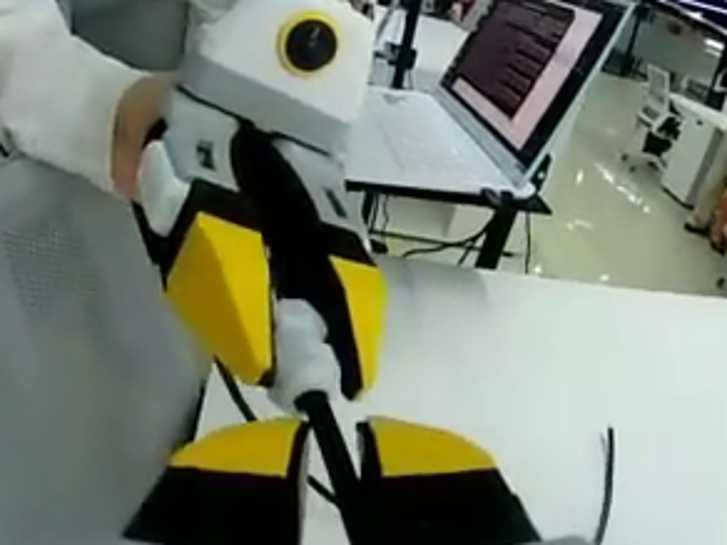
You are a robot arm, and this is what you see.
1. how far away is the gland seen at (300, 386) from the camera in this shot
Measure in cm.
14.3 centimetres
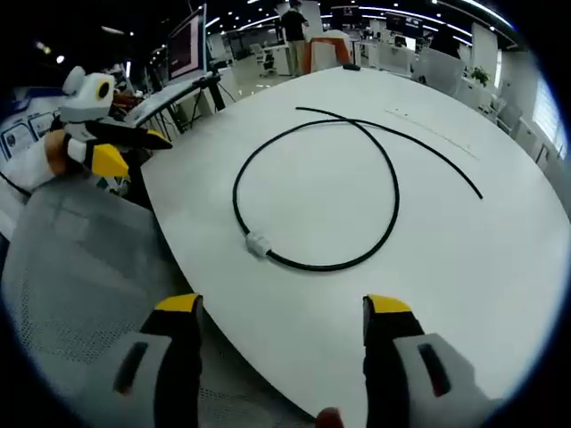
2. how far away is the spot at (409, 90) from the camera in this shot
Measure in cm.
51.6 centimetres
